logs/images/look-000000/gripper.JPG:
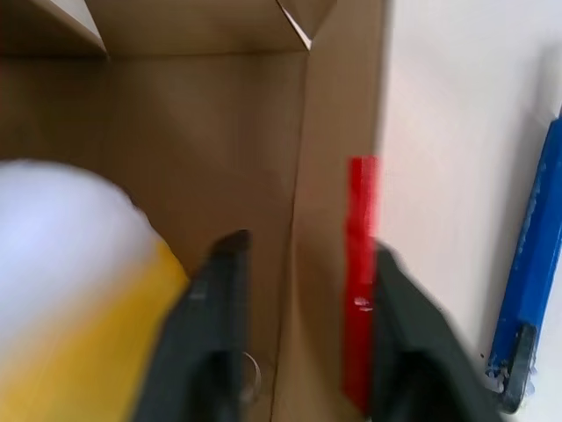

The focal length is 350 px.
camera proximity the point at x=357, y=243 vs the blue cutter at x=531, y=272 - the point at x=357, y=243
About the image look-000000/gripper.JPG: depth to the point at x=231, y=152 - 134 millimeters
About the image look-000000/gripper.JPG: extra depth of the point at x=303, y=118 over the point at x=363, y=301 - 68 millimeters
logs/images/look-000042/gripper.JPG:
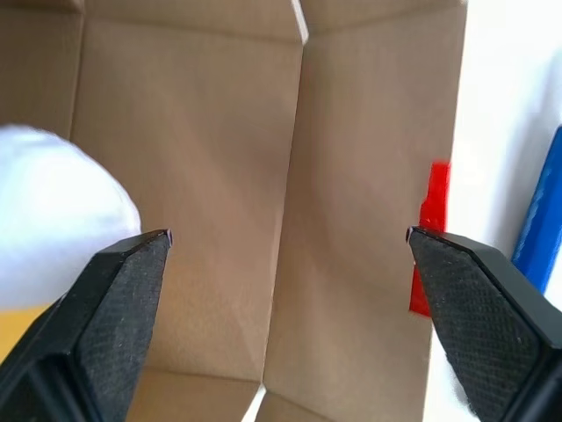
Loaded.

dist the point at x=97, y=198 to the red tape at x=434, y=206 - 110 millimeters
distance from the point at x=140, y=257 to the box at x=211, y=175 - 88 millimeters
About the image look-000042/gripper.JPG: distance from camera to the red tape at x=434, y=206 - 122 millimeters
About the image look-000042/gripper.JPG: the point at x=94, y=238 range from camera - 94 millimeters
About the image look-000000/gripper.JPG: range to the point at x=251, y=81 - 136 millimeters
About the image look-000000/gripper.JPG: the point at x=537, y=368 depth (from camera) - 135 millimeters
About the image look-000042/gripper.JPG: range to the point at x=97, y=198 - 99 millimeters
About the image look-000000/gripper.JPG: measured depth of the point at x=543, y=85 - 144 millimeters
